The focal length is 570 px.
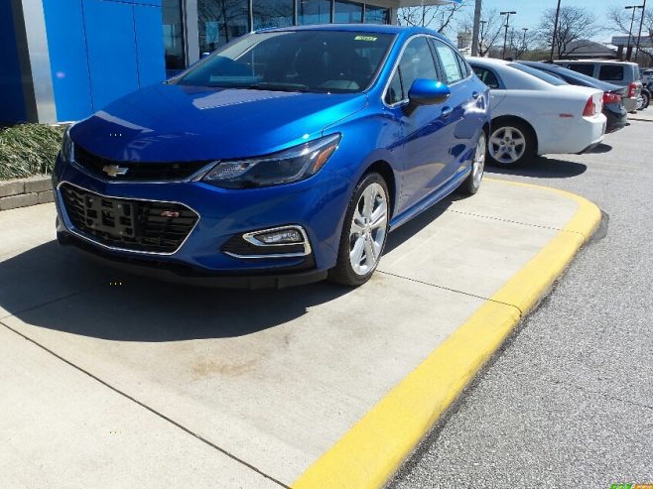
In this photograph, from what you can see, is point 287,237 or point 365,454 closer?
point 365,454

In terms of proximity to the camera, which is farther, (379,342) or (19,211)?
(19,211)

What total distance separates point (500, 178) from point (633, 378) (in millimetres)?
5189

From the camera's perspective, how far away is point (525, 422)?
8.47 ft

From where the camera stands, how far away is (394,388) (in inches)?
106

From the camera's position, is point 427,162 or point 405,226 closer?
point 427,162

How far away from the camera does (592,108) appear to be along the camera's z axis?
7.91 meters

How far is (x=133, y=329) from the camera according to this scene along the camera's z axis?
308 centimetres

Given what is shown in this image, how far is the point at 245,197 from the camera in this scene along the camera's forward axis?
113 inches

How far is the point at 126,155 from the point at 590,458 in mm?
2581

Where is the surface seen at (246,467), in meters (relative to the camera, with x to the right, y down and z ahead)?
(-0.30, 0.83, 2.15)

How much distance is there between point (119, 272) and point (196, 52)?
8625mm

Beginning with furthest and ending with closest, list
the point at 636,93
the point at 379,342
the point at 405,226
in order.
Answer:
the point at 636,93 > the point at 405,226 > the point at 379,342

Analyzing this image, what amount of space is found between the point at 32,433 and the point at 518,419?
2046 mm

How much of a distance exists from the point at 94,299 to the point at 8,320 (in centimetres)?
48

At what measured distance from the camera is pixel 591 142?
26.1 feet

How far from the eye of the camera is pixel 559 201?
249 inches

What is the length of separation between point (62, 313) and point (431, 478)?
7.16 ft

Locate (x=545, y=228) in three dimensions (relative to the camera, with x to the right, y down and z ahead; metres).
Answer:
(1.98, -0.15, 5.26)

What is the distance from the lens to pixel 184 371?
273 cm

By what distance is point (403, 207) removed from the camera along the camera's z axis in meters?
4.13

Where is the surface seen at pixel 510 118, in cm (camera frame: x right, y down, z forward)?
(262, -180, 822)

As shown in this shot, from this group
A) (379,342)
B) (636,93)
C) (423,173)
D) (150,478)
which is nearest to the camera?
(150,478)
